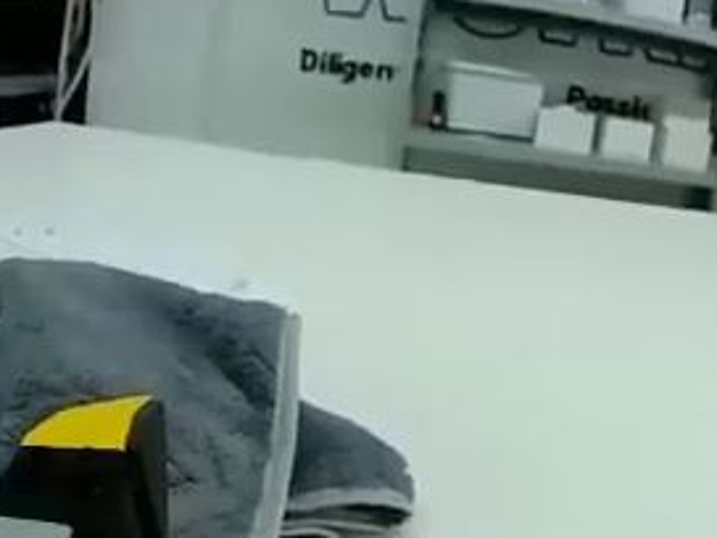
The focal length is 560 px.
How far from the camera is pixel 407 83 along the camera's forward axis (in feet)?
6.299

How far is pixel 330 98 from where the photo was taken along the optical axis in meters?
2.604

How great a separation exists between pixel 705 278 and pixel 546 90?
212.3 cm

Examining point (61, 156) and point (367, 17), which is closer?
point (61, 156)

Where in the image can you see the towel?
(38, 404)

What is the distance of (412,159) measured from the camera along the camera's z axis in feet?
8.327

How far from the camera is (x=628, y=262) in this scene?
599mm

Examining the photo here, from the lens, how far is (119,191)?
2.124 ft

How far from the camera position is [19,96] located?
2.304 meters

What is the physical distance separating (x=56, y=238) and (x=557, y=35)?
246.5 centimetres

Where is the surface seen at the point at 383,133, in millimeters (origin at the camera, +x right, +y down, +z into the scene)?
(115, -646, 2620)

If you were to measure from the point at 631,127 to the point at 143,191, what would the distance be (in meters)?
2.066

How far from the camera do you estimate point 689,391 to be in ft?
1.069

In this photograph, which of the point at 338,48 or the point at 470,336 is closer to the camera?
the point at 470,336

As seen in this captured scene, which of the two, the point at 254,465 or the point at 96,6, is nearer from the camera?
the point at 254,465

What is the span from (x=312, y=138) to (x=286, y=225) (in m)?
2.150

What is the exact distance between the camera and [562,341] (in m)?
0.400

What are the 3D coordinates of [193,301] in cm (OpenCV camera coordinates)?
(-7.0, 1.6, 23.2)
